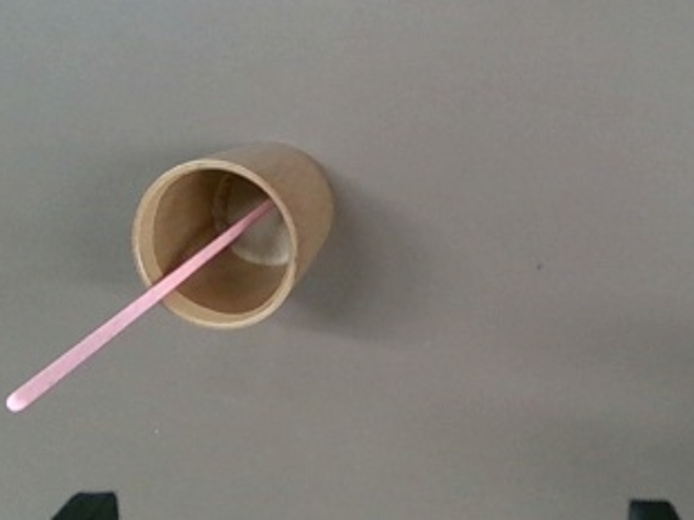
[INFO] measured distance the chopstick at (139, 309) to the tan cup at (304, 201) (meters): 0.099
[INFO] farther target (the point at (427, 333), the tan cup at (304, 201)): point at (427, 333)
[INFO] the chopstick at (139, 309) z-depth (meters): 0.419
